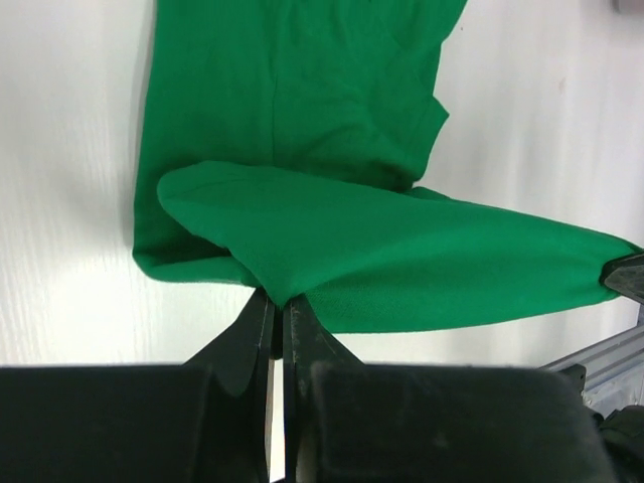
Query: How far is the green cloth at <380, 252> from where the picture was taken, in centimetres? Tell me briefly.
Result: Estimated at 16.6 cm.
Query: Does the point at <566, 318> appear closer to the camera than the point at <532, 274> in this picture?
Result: no
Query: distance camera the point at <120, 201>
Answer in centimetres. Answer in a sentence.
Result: I'd say 25.2 cm.
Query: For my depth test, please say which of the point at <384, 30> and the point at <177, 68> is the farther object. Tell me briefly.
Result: Looks like the point at <384, 30>.
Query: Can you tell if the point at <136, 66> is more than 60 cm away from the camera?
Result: no
